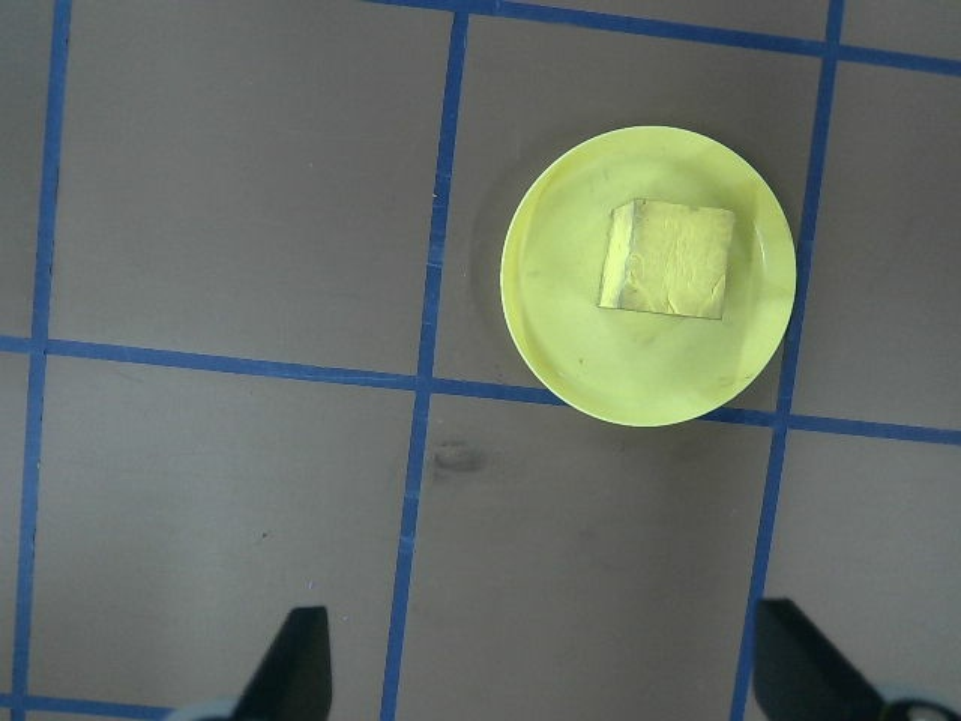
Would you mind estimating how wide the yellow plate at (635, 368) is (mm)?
185 millimeters

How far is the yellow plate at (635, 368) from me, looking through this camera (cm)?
44.9 centimeters

